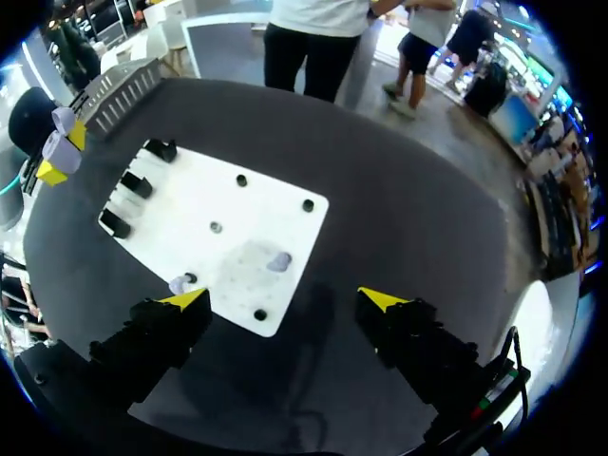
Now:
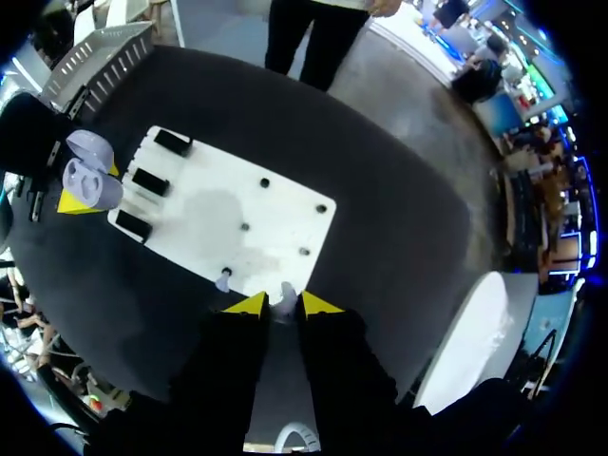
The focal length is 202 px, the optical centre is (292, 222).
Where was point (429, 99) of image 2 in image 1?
[447, 120]
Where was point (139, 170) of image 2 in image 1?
[127, 173]
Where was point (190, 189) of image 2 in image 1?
[171, 192]
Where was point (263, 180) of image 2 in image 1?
[239, 178]
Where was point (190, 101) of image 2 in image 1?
[184, 117]
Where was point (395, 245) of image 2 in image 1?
[414, 252]
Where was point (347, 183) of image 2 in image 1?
[342, 179]
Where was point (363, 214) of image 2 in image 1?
[365, 213]
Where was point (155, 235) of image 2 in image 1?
[133, 237]
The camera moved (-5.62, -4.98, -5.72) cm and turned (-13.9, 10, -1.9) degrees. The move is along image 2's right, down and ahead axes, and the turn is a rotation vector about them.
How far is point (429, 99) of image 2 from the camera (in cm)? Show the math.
In image 1: (447, 120)
Lens distortion: too large to triangulate
Depth by eye ≈ 130.8 cm
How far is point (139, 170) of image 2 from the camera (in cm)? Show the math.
In image 1: (127, 173)
Lens distortion: too large to triangulate
Depth by eye ≈ 19.4 cm
